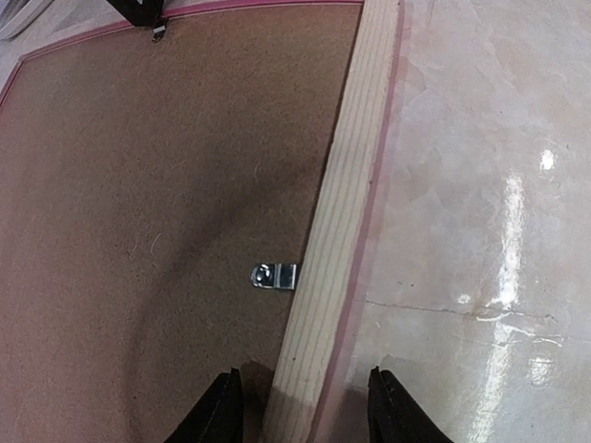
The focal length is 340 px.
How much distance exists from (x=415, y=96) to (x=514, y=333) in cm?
9.3

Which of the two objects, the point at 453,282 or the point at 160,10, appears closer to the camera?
the point at 453,282

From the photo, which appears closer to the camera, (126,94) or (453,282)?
(453,282)

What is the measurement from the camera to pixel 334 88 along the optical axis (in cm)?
12.1

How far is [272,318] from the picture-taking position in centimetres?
10.7

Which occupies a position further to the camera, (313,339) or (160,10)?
(160,10)

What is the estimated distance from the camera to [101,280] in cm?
13.0

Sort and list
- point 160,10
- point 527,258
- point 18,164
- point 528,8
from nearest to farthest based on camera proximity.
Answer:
point 527,258 → point 528,8 → point 160,10 → point 18,164

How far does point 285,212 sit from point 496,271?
7.4 cm

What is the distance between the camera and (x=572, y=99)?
10.0 centimetres

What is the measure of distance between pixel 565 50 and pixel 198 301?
0.191m

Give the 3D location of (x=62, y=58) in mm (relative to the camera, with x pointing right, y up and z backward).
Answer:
(-180, 125, -196)

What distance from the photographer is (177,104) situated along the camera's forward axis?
0.140m

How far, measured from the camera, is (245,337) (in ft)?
0.352

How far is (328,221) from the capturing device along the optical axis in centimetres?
10.5

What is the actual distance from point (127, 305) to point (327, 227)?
0.285 ft

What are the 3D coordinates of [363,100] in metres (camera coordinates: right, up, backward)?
(0.024, 0.043, -0.114)

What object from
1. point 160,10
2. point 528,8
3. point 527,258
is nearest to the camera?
point 527,258

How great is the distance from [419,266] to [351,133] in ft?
0.165

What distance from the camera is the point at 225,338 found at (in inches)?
4.28

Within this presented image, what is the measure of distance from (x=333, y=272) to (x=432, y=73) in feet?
0.289

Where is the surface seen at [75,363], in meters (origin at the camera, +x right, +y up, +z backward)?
(-0.102, -0.066, -0.124)

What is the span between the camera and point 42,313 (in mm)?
134
